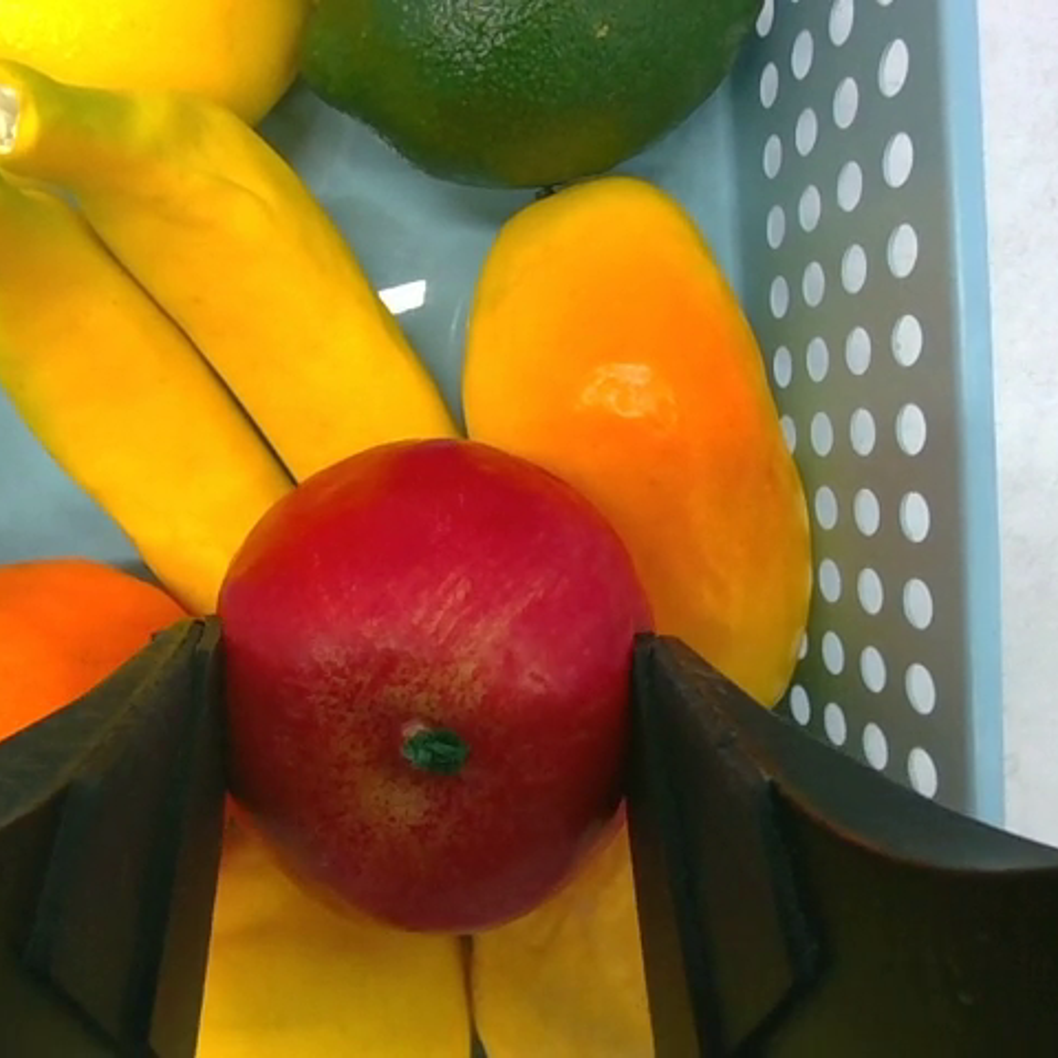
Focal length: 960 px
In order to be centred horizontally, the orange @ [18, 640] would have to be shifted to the right.
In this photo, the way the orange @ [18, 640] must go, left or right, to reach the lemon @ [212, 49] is right.
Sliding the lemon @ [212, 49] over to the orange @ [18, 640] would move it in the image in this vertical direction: down.
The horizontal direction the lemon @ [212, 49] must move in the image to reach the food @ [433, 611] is right.
